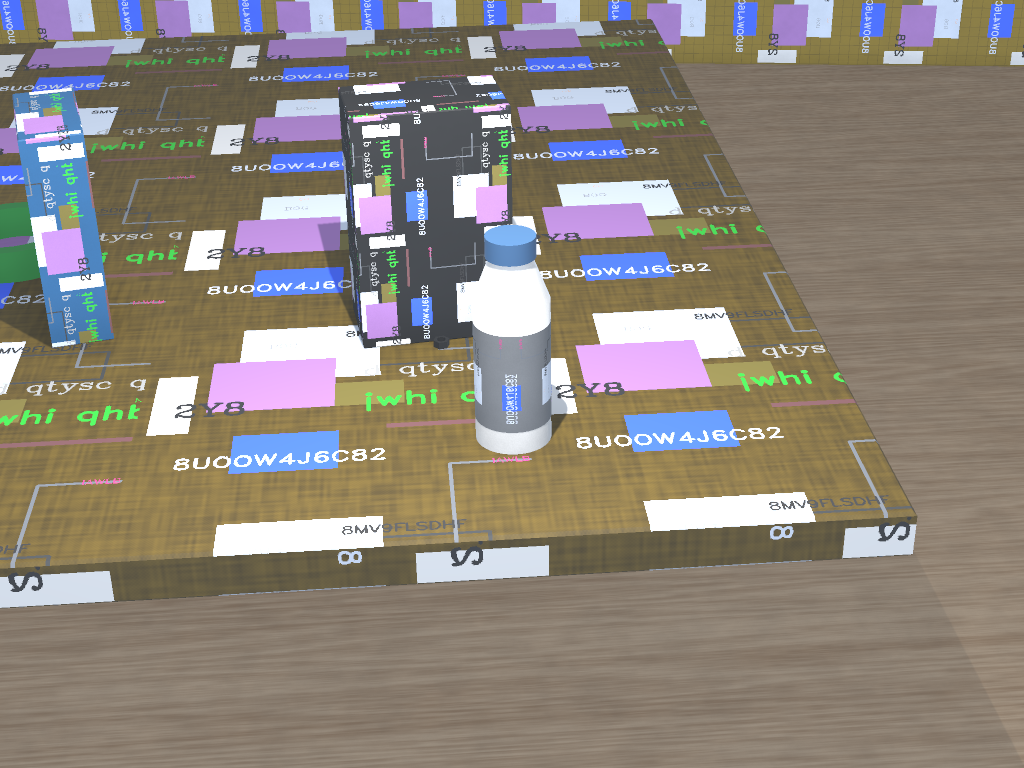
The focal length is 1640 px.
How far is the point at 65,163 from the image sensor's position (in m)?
1.060

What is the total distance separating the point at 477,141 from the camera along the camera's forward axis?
3.458 ft

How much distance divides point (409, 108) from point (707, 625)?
1343mm

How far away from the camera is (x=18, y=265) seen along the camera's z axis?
3.954 ft

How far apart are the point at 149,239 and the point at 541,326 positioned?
44.7cm

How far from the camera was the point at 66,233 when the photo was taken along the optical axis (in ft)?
3.550

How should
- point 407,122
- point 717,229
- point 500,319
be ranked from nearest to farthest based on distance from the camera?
1. point 500,319
2. point 407,122
3. point 717,229

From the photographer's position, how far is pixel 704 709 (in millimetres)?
2090

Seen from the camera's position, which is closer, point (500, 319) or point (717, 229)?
point (500, 319)

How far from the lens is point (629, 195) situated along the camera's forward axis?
1339 mm

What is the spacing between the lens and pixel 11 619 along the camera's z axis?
227.9cm

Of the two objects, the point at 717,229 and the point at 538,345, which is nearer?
the point at 538,345

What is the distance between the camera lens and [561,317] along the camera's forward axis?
1146 mm

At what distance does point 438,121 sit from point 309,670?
1273 mm

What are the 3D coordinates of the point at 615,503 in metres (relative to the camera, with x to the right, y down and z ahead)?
(0.059, 0.068, 0.937)

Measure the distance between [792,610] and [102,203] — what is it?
4.145 ft

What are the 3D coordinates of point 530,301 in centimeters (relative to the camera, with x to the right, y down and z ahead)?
(1.1, -4.7, 94.3)
